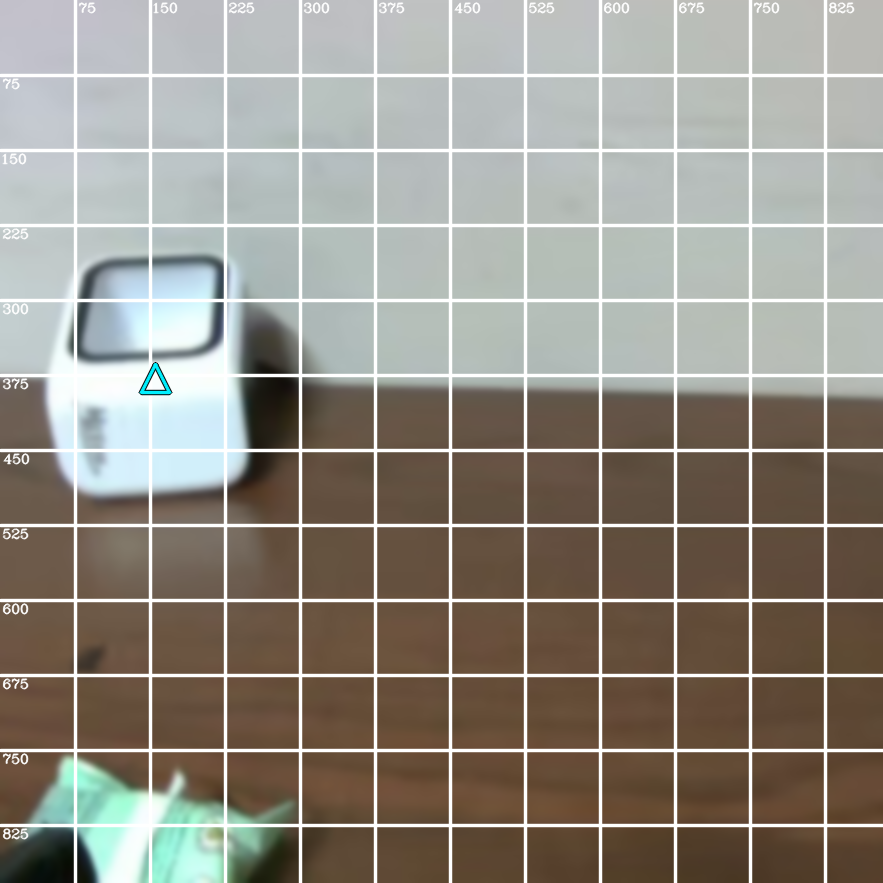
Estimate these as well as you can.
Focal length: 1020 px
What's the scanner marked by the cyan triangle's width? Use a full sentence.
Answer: The real-world width of the scanner marked by the cyan triangle is close to 3.4in.
